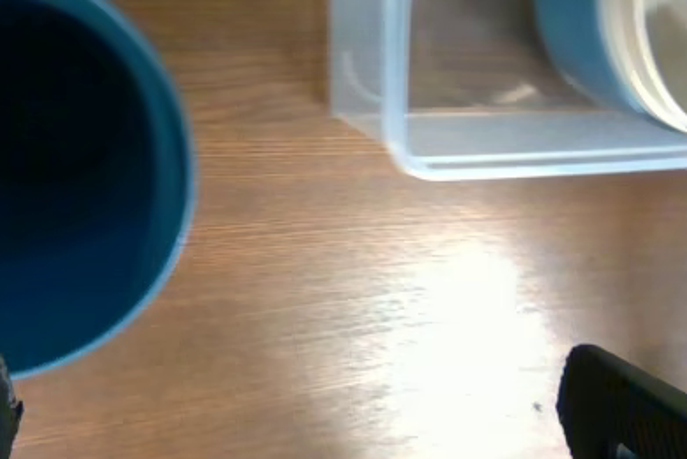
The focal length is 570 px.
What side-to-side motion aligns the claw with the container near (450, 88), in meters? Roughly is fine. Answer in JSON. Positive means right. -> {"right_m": 0.09}
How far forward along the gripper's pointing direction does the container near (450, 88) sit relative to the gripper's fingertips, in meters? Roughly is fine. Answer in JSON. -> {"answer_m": 0.25}
